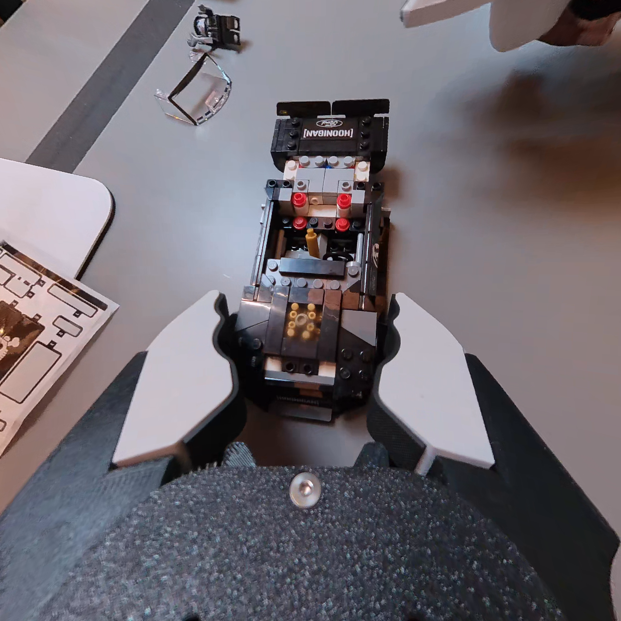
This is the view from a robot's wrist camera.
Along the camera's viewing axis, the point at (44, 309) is 155 millimetres out.
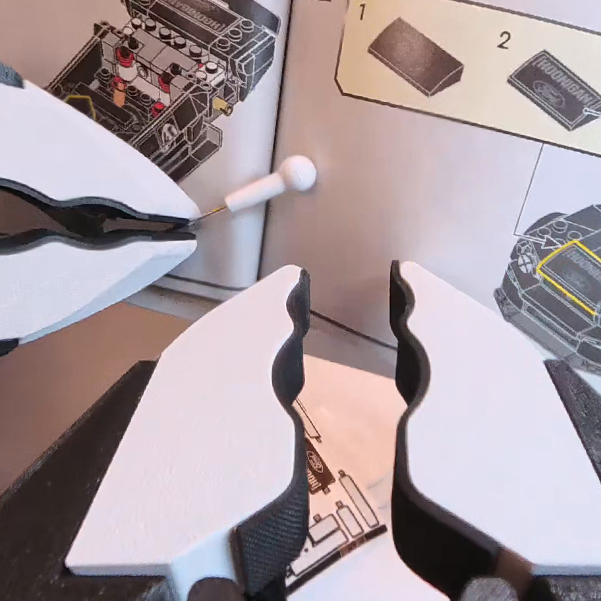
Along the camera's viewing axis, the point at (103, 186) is 140 millimetres out.
